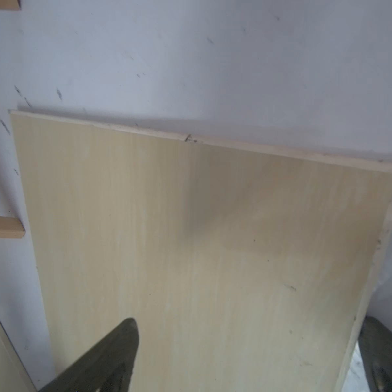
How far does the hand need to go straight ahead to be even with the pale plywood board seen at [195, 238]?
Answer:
about 0.035 m
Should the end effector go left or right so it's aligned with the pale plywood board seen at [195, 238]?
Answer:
left
